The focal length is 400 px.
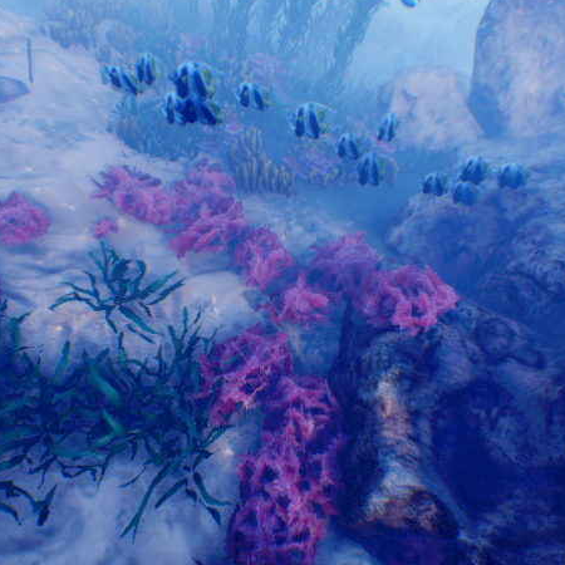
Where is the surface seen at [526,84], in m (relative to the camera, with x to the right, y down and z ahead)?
(6.77, -5.45, 12.23)

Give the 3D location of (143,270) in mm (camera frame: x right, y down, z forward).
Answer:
(-2382, -182, 6733)

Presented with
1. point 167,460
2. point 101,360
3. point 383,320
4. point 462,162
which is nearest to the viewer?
point 167,460

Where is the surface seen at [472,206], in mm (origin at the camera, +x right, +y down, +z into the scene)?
(4156, -1625, 9347)

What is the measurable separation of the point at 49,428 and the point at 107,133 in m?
8.35

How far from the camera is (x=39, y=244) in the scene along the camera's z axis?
273 inches

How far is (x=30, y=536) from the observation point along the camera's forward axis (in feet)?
13.0

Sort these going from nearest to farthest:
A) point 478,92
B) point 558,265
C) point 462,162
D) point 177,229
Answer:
1. point 558,265
2. point 177,229
3. point 462,162
4. point 478,92

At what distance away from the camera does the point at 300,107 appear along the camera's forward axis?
7254 millimetres

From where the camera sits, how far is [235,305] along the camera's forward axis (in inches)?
278

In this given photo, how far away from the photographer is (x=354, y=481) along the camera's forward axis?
194 inches

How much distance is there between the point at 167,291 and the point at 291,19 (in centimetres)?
1148

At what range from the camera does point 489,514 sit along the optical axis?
4416mm

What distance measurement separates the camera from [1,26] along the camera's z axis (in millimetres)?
11581

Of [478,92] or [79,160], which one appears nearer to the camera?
[79,160]

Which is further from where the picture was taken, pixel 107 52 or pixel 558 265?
pixel 107 52

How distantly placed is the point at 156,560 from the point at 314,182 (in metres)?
9.01

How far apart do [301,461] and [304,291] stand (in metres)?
2.81

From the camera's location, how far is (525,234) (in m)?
7.83

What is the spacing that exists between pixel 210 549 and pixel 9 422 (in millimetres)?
2756

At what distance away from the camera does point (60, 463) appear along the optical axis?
4.44 metres

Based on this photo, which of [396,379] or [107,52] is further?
[107,52]

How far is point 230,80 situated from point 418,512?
456 inches
